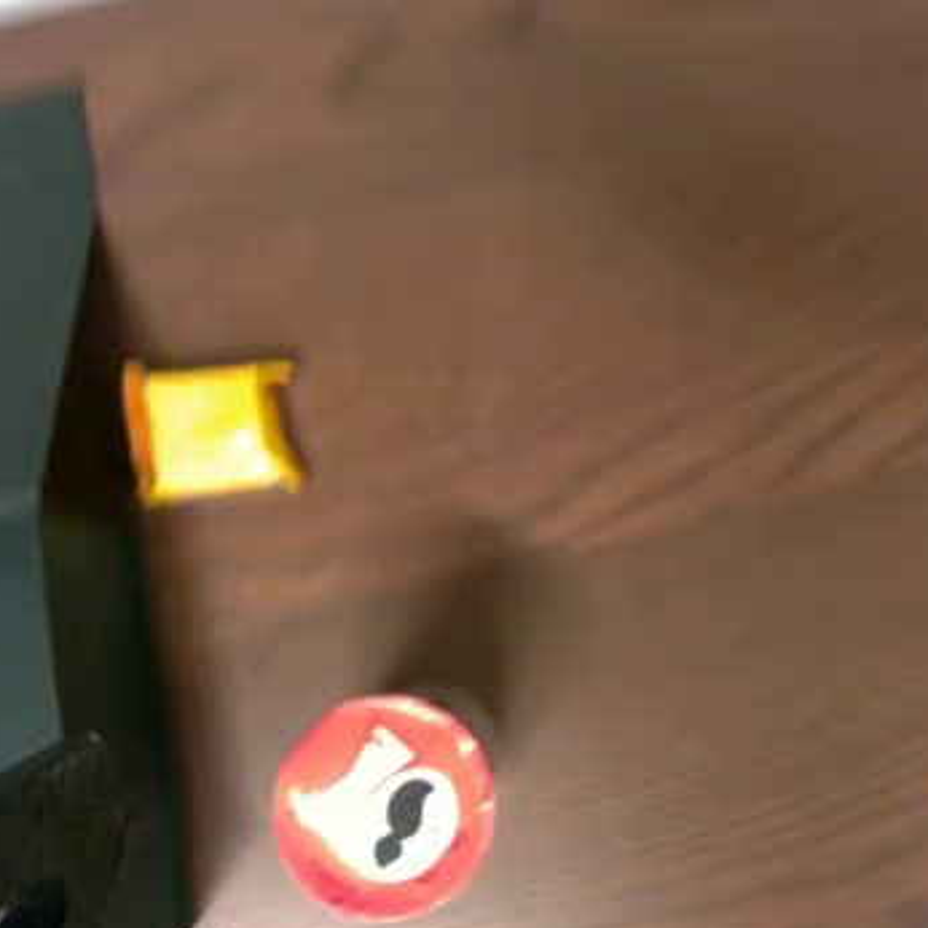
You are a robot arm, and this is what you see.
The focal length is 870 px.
If you measured straight from the yellow foil snack packet located at (205, 425) to the red can located at (384, 787) with a ruler, what would you get?
Approximately 18.5 centimetres
Looking at the red can, how wide is it?
Approximately 7.3 centimetres
If I'm looking through this camera, how far away is the red can?
Approximately 28.6 centimetres
Where along the depth axis is the yellow foil snack packet, counting from the camera?
Approximately 38.4 centimetres
